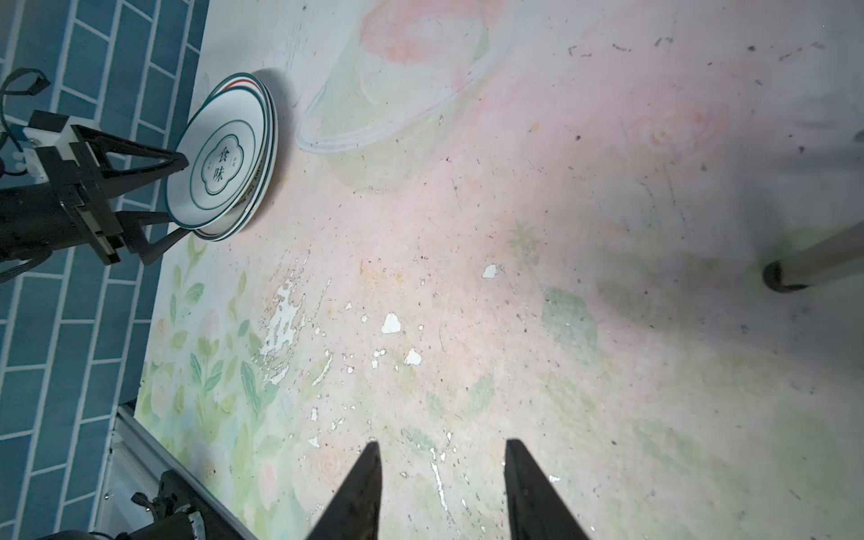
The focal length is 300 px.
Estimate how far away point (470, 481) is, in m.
0.224
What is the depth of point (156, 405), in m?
0.462
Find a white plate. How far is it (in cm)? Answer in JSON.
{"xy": [226, 132], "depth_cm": 41.2}
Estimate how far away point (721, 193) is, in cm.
17.3
